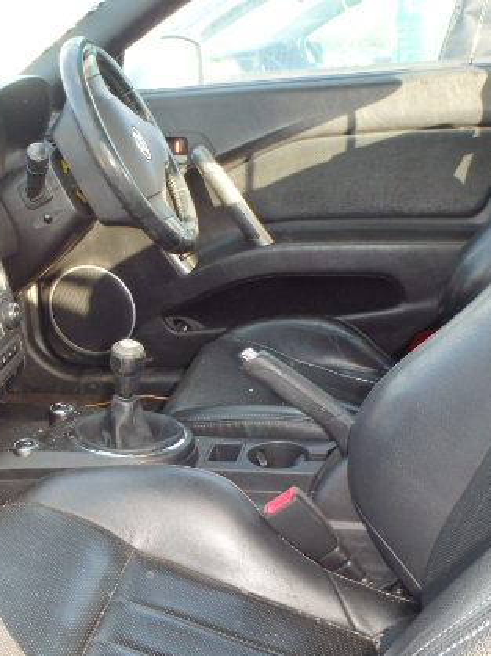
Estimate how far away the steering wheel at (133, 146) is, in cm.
131.7
